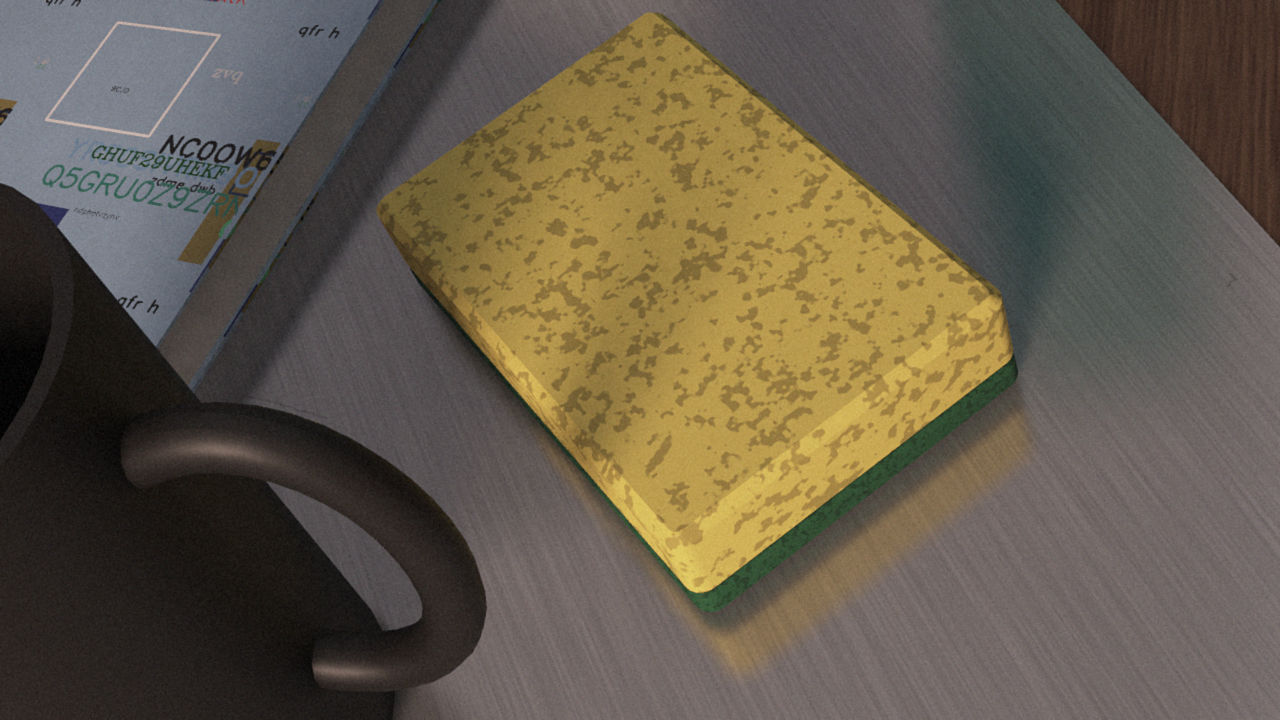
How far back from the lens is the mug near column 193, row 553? 27.0cm
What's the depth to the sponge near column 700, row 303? 33.3cm
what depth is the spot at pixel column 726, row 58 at 40.5cm
